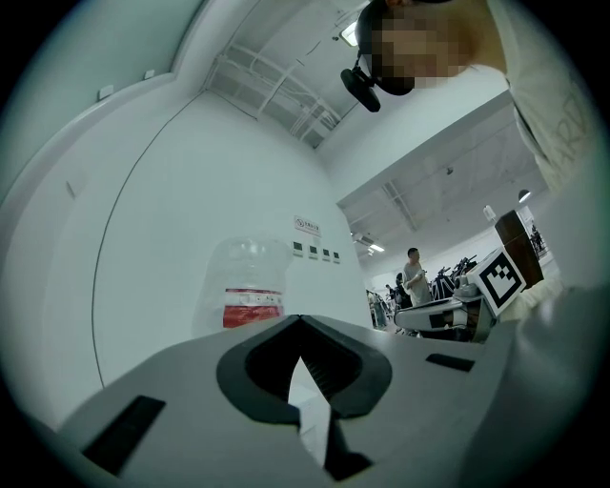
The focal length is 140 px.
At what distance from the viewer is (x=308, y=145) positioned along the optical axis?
1.980m

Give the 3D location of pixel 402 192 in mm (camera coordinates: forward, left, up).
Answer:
(3174, -2549, 1342)

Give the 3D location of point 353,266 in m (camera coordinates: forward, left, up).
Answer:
(1.322, -0.468, -0.217)

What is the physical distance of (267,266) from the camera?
1.384ft

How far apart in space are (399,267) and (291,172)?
562.5cm

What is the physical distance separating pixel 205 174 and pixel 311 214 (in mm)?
815

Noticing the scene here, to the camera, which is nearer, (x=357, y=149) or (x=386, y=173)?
(x=386, y=173)

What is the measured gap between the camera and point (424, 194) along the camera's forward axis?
323.1 centimetres

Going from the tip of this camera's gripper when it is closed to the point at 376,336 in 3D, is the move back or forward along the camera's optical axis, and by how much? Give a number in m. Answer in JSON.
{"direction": "back", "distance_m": 0.043}

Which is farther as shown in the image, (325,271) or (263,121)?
(263,121)

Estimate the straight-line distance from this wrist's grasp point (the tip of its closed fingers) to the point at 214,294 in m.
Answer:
0.351

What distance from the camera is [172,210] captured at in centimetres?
48.2

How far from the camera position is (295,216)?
3.408ft

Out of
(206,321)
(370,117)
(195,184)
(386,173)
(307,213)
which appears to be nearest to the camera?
(206,321)

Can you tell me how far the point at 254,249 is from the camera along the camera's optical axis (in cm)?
41.3

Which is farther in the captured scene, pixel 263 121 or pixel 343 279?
pixel 263 121

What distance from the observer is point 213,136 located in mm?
788

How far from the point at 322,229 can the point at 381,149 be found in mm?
1152

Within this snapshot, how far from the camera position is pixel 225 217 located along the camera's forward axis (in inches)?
25.85

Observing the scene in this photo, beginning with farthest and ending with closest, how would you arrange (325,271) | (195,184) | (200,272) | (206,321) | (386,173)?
(386,173) > (325,271) > (195,184) > (200,272) > (206,321)

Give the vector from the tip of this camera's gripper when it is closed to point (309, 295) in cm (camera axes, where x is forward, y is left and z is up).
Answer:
(71.8, -2.3, -25.9)

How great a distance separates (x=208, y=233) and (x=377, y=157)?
169.0cm

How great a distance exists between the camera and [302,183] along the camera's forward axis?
131.8 centimetres

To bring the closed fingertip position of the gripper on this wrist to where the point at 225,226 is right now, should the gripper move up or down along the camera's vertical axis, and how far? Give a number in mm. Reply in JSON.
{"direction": "up", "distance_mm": 138}

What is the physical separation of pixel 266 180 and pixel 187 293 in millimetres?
863

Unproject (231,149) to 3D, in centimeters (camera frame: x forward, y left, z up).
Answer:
(86.2, 52.7, 68.5)

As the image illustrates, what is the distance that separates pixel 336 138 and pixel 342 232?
1.553 metres
